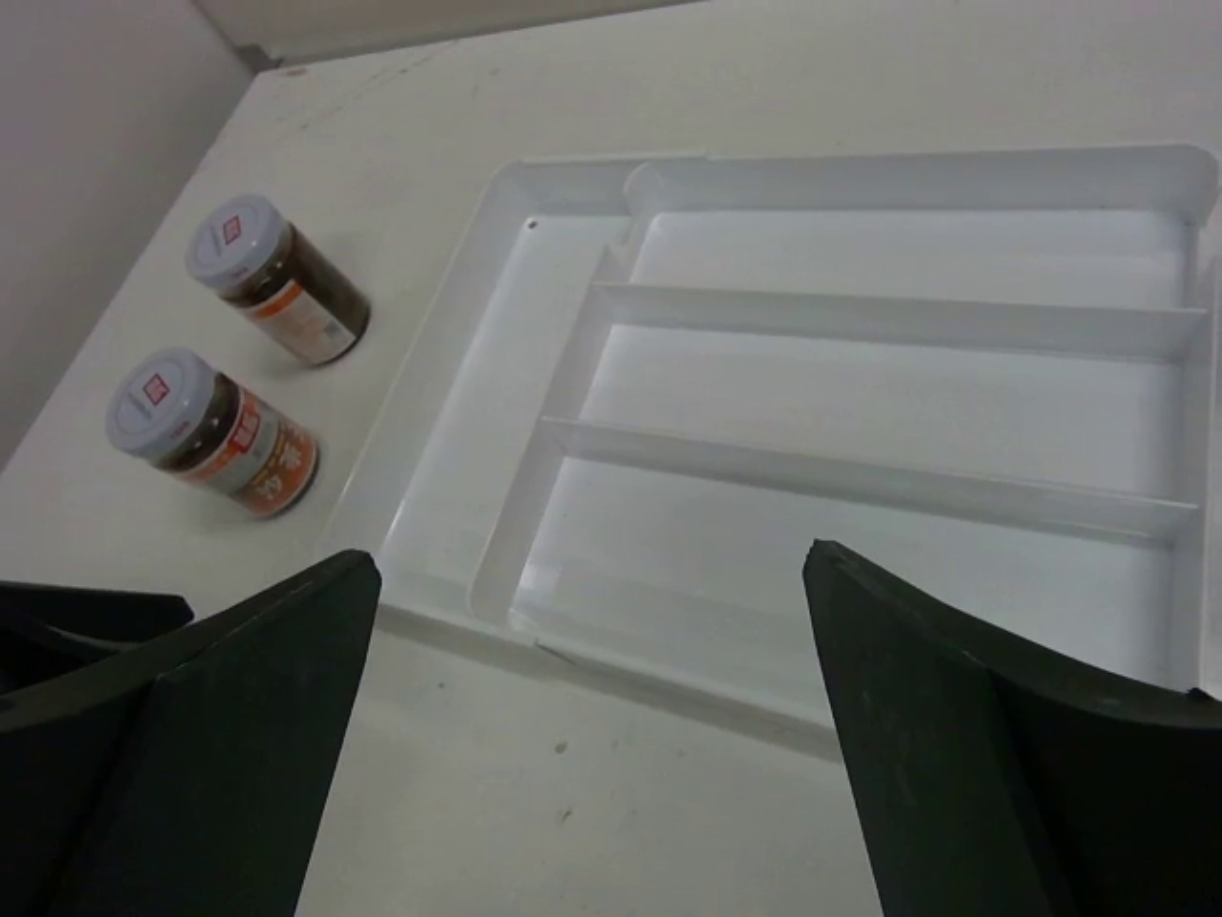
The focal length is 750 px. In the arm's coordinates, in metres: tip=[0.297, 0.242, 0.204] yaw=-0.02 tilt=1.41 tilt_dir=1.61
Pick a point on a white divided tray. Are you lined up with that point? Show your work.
White divided tray: at (684, 371)
Where the gripper would land if lowered straight down: (771, 730)
Error right in the image ≈ -0.022 m
Error up in the image ≈ 0.176 m
Image right, in the arm's axes = (cos(yaw), sin(yaw)) = (cos(-0.02), sin(-0.02)) = (1.000, -0.020)
Image up, in the arm's axes = (-sin(yaw), cos(yaw)) = (0.020, 1.000)
Move = error right × image right + error up × image up = -0.022 × (1.000, -0.020) + 0.176 × (0.020, 1.000) = (-0.018, 0.176) m
Goal = tip + move = (0.297, 0.242) + (-0.018, 0.176) = (0.279, 0.418) m
Distance to move = √((-0.018)² + 0.176²) = 0.177 m
Lined up (within 0.02 m)? 0.177 ≥ 0.02, so no
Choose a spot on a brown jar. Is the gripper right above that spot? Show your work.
Brown jar: at (249, 253)
Where the gripper would land if lowered straight down: (771, 730)
Error right in the image ≈ -0.238 m
Error up in the image ≈ 0.254 m
Image right, in the arm's axes = (cos(yaw), sin(yaw)) = (cos(-0.02), sin(-0.02)) = (1.000, -0.020)
Image up, in the arm's axes = (-sin(yaw), cos(yaw)) = (0.020, 1.000)
Move = error right × image right + error up × image up = -0.238 × (1.000, -0.020) + 0.254 × (0.020, 1.000) = (-0.233, 0.259) m
Goal = tip + move = (0.297, 0.242) + (-0.233, 0.259) = (0.064, 0.501) m
Distance to move = √((-0.233)² + 0.259²) = 0.348 m
Lined up (within 0.02 m)? 0.348 ≥ 0.02, so no
